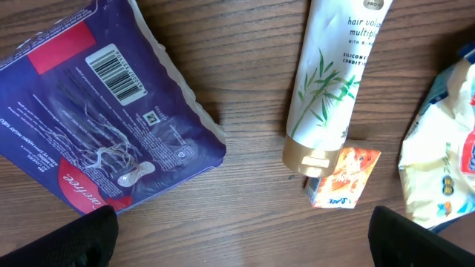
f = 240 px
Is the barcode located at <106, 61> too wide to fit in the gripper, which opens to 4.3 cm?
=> No
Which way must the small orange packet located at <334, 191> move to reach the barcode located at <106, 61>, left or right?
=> Left
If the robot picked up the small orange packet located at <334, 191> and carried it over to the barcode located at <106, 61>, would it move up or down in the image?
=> Up
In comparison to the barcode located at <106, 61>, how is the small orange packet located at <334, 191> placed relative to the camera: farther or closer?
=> Farther
